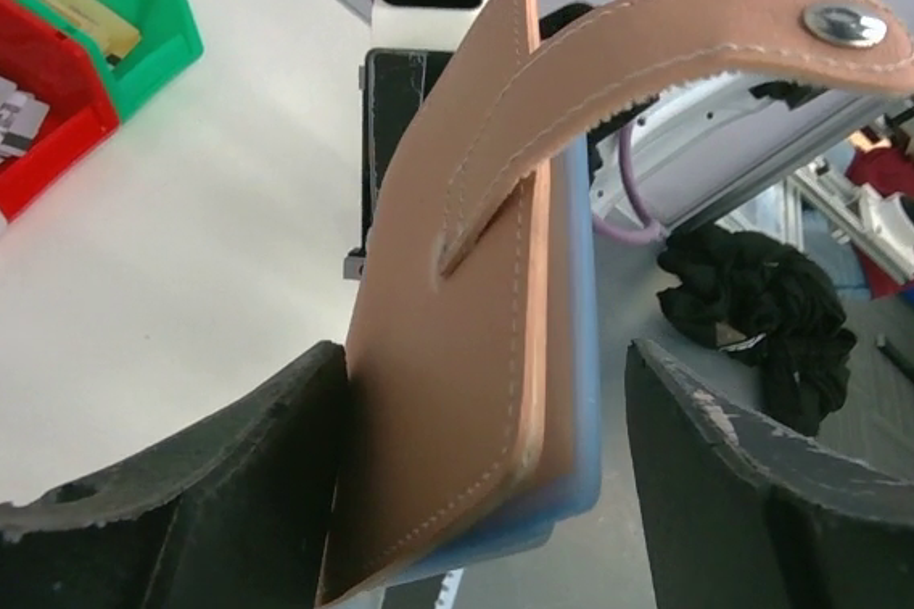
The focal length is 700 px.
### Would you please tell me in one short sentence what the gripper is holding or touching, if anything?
A tan, stitched, leather-like holder is between the fingers and seems to touch the left one, but there is a gap on the right, so it doesn't look firmly held.

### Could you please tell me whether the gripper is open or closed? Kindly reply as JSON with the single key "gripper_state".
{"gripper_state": "open"}

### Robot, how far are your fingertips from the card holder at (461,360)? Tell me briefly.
Close to 44 millimeters.

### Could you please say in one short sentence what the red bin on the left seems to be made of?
The red bin seems to be made of plastic.

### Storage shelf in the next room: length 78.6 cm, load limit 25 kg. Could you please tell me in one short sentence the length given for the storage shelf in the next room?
The storage shelf's length is given as 78.6 cm.

